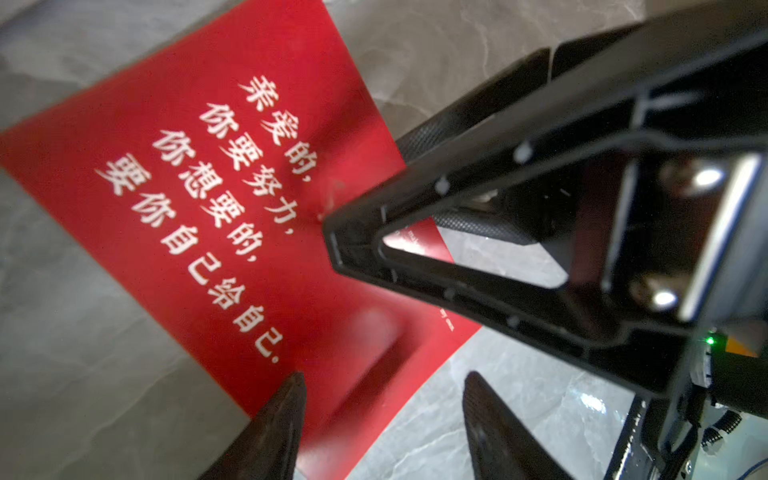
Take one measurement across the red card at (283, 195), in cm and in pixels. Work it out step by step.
Physical span ≈ 10.2 cm
Endpoints: (157, 320), (374, 107)
Span in pixels = √((374 - 157)² + (320 - 107)²) = 304 px
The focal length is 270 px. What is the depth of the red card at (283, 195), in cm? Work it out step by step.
Distance = focal length · physical span / span in pixels = 270 · 10.2 / 304 = 9.1 cm
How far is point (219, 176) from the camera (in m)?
0.09
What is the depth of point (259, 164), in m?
0.09
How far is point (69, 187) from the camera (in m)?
0.07
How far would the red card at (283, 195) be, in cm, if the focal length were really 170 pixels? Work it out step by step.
Distance = focal length · physical span / span in pixels = 170 · 10.2 / 304 = 5.7 cm
